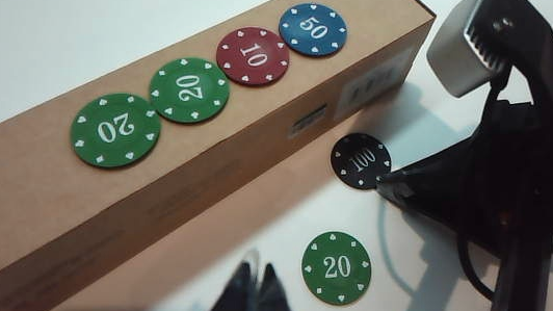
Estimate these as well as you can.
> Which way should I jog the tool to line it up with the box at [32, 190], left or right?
Looks like left.
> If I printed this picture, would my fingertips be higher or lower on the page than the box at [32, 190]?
The fingertips are lower in the picture.
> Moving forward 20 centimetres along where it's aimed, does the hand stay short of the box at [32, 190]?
no
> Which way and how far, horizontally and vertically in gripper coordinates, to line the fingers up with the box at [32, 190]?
It's 10.4 centimetres left and 5.3 centimetres down.
